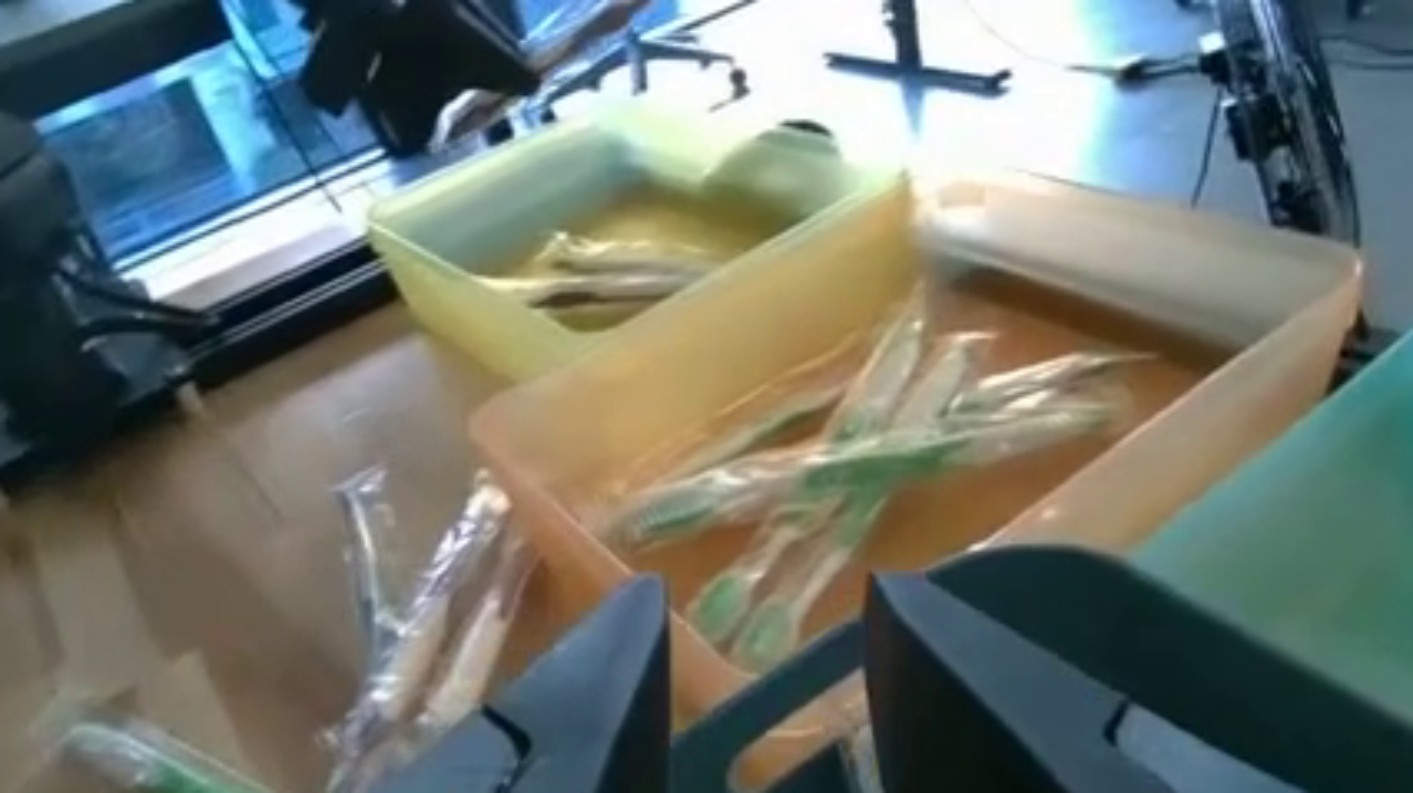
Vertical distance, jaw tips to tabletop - 18.3 cm
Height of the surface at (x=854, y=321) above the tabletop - 2.4 cm
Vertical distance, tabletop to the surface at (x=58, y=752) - 0.0 cm
